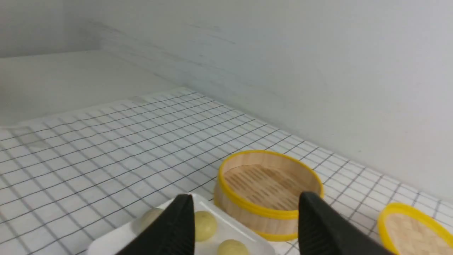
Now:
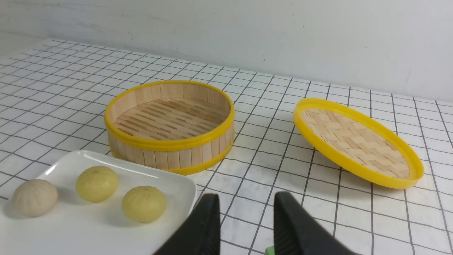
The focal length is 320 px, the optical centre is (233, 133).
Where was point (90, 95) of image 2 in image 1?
[205, 145]
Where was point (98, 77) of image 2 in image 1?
[214, 130]
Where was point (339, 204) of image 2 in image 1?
out of view
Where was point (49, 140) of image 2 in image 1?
[169, 175]
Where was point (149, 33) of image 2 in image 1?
[262, 103]
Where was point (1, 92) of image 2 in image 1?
[143, 126]
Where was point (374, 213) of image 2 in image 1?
out of view
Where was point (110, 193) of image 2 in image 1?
[209, 236]
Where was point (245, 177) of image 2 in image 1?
out of view
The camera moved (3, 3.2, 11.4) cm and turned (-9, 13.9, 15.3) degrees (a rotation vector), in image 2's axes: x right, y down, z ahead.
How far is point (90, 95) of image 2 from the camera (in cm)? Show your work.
Match in image 1: (205, 145)
Lens distortion: small
Corrected for the turn = (205, 145) rotated by (9, -13.9, -15.3) degrees = (121, 112)
Parallax in x = 121 - 90 = 31 px
Pixels from centre = 121 - 233 = -112 px
Depth = (focal length * move right - pixels from centre * move ahead) / parallax = (320 * 3 - (-112) * 11.4) / 31 = (960 - (-1276.8)) / 31 = 2236.8 / 31 = 72.2 cm
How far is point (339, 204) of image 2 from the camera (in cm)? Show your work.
Match in image 1: out of view, so can't triangulate
Depth by eye ~ 46.6 cm
